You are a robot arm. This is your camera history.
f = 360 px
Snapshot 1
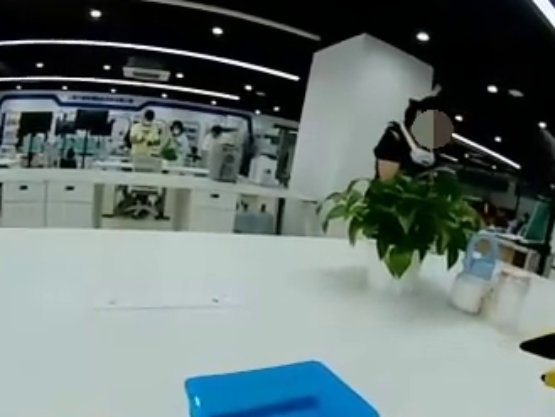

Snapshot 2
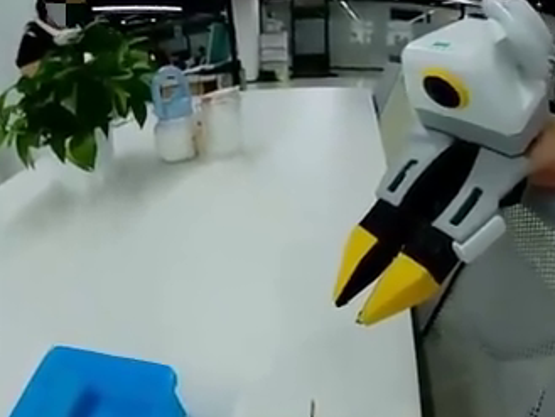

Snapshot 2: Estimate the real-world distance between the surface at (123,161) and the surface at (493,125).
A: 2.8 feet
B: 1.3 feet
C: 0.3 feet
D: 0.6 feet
A: 2.8 feet
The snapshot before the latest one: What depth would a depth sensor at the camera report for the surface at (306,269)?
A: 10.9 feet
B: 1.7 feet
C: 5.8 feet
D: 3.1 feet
D: 3.1 feet
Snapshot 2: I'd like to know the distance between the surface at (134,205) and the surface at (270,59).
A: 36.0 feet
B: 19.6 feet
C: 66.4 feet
B: 19.6 feet
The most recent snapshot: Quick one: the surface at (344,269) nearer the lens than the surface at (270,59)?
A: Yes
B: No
A: Yes
